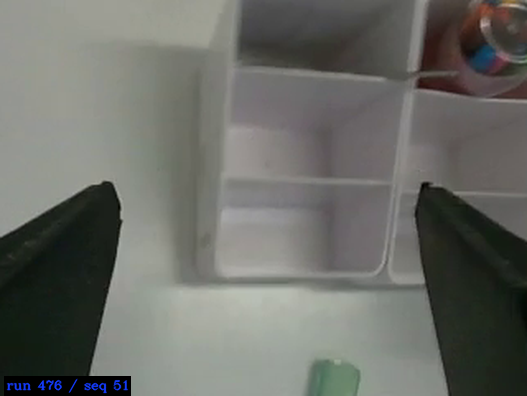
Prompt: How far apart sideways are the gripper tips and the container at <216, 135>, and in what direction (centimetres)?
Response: From here, 3.3cm to the left.

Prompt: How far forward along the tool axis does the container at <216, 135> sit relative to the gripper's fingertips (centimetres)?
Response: I'd say 12.8cm.

